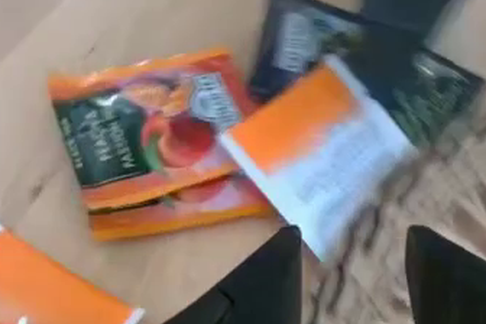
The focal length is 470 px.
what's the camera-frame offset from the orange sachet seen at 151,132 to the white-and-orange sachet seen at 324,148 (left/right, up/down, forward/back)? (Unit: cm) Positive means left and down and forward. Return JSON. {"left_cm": -6.6, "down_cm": 0.5, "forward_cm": 1.6}
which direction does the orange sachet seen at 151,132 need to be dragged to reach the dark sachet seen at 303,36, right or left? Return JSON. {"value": "right"}
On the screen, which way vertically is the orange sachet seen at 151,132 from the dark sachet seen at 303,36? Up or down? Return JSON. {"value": "down"}
